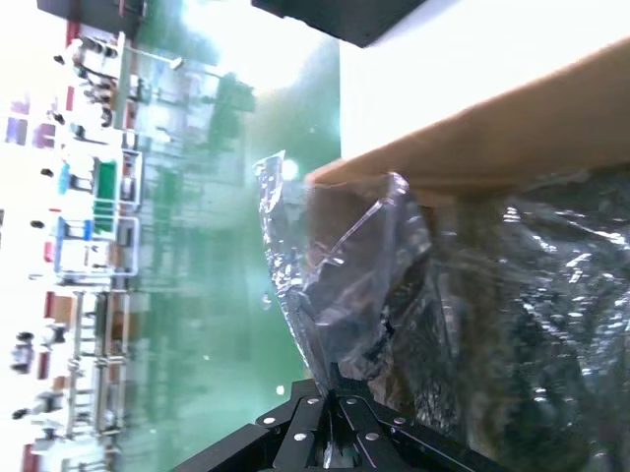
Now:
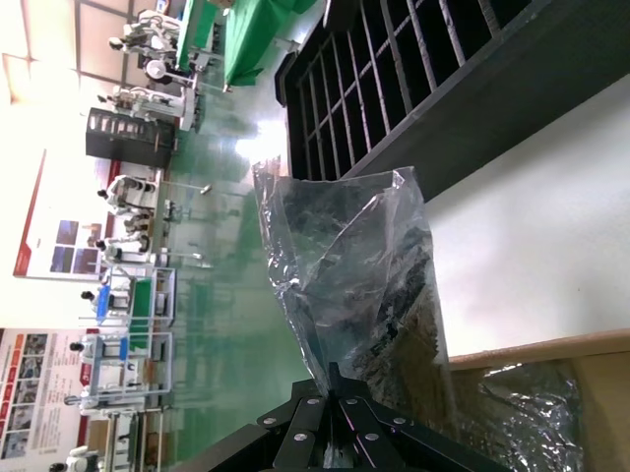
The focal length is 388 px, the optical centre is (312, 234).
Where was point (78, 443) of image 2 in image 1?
[44, 315]
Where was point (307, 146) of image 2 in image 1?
out of view
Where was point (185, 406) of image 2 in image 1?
[151, 290]
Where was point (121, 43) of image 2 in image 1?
out of view
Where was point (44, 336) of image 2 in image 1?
[2, 212]
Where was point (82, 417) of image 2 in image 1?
[47, 292]
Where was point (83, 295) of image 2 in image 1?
[42, 172]
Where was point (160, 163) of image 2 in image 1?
[127, 32]
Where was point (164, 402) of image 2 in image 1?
[131, 285]
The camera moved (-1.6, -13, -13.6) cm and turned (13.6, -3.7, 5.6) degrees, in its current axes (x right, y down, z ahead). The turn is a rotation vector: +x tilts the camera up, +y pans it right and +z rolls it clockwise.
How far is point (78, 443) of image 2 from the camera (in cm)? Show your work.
Same point in image 1: (44, 315)
Lens distortion: small
Corrected for the turn = (44, 315) rotated by (-13.6, 3.7, -5.6) degrees = (72, 439)
Parallax in x = 72 − 78 = -6 px, too small to triangulate
Estimated depth ≈ 587.7 cm
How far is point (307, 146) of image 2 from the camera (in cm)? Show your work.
Same point in image 1: out of view, so can't triangulate
Estimated depth ≈ 66.0 cm
